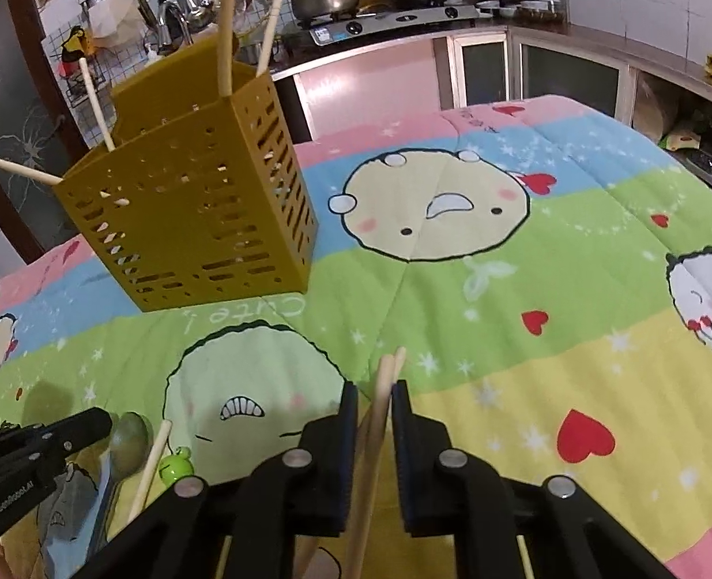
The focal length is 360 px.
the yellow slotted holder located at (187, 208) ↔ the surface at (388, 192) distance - 15.1 cm
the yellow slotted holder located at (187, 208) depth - 18.5 cm
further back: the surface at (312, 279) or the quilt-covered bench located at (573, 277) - the surface at (312, 279)
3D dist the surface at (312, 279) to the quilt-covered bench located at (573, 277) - 16.1 cm
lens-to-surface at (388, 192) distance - 26.9 cm
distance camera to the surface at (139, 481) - 15.2 cm
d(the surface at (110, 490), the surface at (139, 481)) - 2.5 cm
